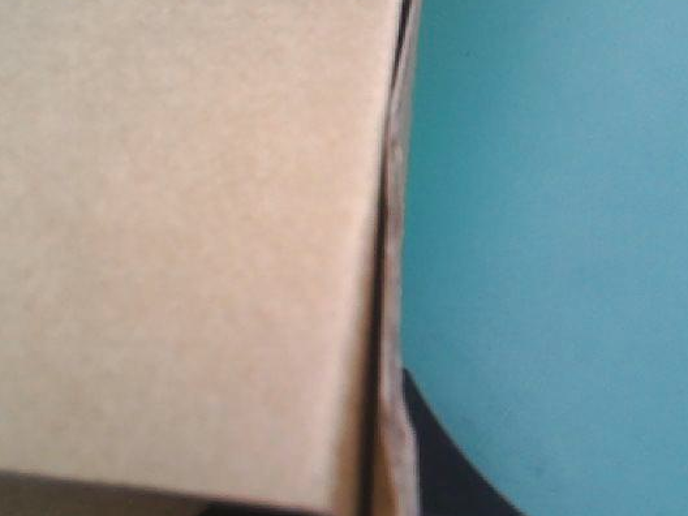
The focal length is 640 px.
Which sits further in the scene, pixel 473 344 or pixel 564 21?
pixel 564 21

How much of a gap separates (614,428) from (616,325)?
0.037 meters

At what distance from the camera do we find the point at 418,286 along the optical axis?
26.5 cm

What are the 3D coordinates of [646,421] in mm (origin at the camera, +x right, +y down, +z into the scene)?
(105, 56, 224)

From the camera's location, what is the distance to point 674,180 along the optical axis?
0.265 metres

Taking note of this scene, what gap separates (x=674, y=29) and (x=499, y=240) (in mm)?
139

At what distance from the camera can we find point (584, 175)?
0.275 m

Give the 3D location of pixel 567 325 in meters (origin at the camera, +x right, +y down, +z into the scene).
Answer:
(0.084, 0.025, 0.242)

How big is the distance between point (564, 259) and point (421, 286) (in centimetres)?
5.8

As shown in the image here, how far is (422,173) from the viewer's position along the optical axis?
0.292m

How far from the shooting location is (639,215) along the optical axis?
0.258 metres

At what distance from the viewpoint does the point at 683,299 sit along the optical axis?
0.769ft

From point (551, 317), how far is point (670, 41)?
153mm

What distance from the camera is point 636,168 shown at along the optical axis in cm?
27.1

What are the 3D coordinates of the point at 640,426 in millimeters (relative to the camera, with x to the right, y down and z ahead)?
(102, 58, 224)

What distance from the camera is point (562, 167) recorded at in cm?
27.9

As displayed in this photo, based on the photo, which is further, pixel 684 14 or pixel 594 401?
pixel 684 14

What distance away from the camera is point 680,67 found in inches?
11.47

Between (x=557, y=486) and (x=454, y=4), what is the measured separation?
24.3 cm

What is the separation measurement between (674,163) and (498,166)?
0.234ft

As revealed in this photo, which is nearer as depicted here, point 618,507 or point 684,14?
point 618,507
